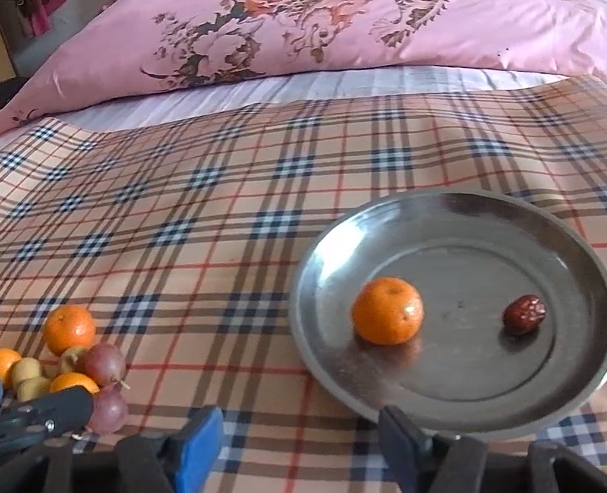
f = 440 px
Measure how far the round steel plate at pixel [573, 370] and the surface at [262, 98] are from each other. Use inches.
Roughly 24.6 inches.
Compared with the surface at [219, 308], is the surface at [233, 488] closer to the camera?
yes
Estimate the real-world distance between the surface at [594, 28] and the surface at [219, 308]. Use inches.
It comes to 36.7 inches.
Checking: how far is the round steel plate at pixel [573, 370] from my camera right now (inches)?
That's 8.3 inches.
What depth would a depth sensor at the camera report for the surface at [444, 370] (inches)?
That's 9.7 inches.
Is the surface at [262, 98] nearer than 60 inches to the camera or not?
yes
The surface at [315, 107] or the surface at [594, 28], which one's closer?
The surface at [315, 107] is the nearer one.
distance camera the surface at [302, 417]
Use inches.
It's 9.1 inches away.
